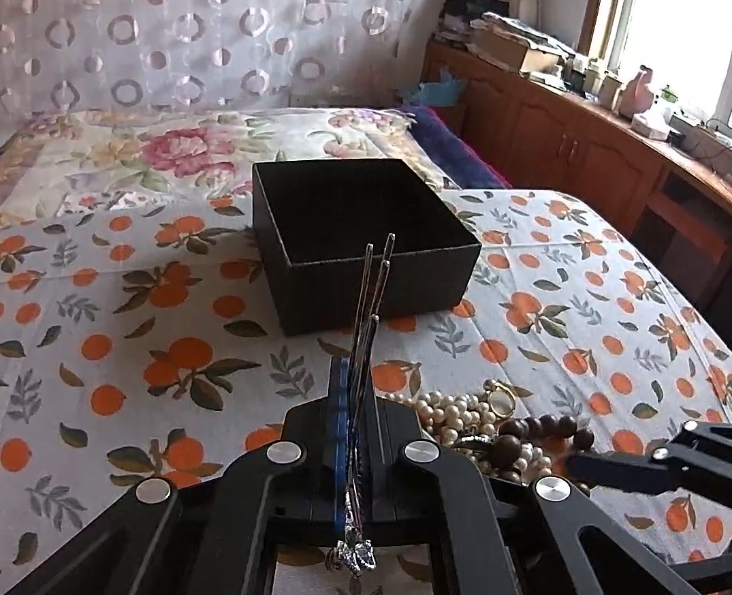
If I drew a straight line from the spot at column 703, row 216 to the orange-print bedspread @ column 80, row 381, how long would it be in centimetres? Round it. Use a full sentence. A string stretched from the spot at column 703, row 216 to the orange-print bedspread @ column 80, row 381 would measure 146 cm.
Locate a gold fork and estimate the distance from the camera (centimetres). I can't answer that: there isn't a gold fork in the photo.
